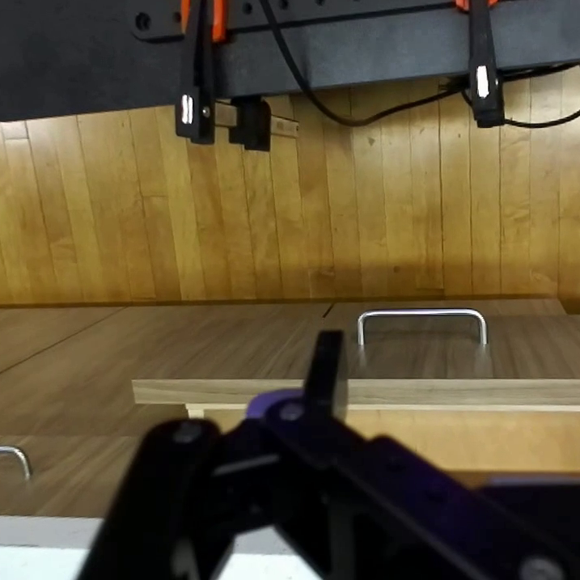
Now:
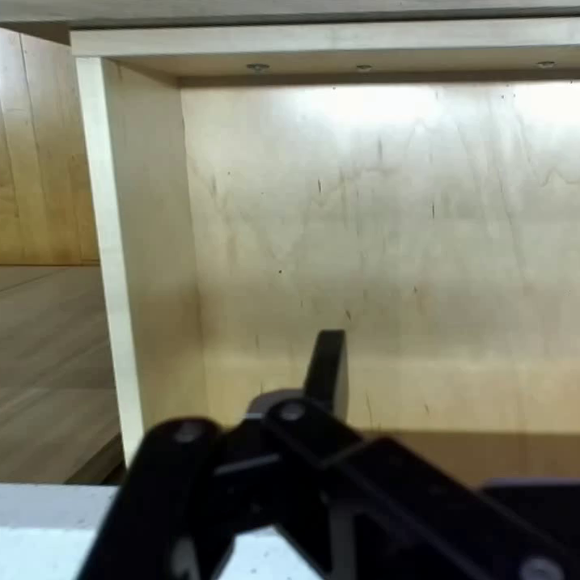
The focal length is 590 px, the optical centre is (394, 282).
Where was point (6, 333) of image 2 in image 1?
[86, 381]
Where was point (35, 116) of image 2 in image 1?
[89, 176]
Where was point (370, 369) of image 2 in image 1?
[369, 425]
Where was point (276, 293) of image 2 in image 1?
hidden
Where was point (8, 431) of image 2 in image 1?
[111, 474]
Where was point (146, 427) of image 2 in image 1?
hidden
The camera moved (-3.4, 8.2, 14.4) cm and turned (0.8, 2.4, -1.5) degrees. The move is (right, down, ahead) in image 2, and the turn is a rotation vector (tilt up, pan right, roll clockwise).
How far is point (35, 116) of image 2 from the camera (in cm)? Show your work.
Match in image 1: (89, 176)
Lens distortion: small
With the camera's turn undone = (89, 176) rotated by (-0.8, -2.4, 1.5) degrees = (61, 174)
Shift in y = 174 − 116 = 58 px
Pixels from centre = 174 − 282 = -108 px
Depth = (focal length × move down − pixels from centre × move ahead) / shift = (590 × 8.2 − (-108) × 14.4) / 58 = (4838 − (-1555.2)) / 58 = 6393.2 / 58 = 110.2 cm
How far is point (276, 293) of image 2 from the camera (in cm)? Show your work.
Match in image 1: hidden, so can't triangulate
Depth ≈ 40.0 cm
